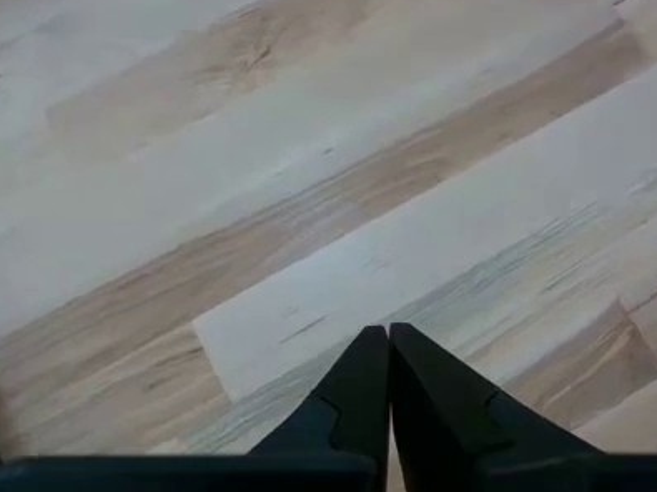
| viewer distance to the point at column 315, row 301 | 25.8 cm. |
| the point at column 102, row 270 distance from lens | 26.2 cm. |
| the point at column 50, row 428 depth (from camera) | 25.0 cm. |
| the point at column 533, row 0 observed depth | 28.2 cm. |
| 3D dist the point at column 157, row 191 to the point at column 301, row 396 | 12.2 cm. |
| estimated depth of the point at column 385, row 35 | 28.0 cm. |
